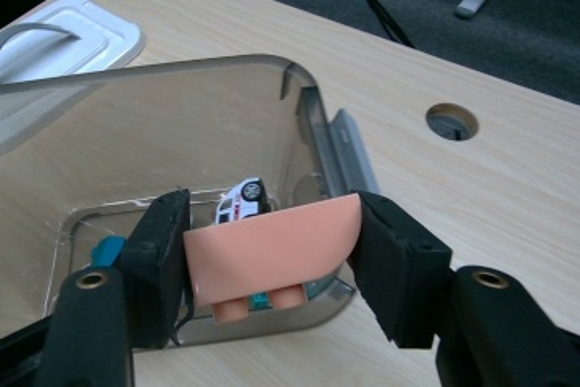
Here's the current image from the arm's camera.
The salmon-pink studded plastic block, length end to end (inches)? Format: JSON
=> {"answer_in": 1.7}
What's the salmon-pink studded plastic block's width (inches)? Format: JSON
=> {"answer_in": 1.0}
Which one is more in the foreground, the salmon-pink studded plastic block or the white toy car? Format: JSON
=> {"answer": "salmon-pink studded plastic block"}
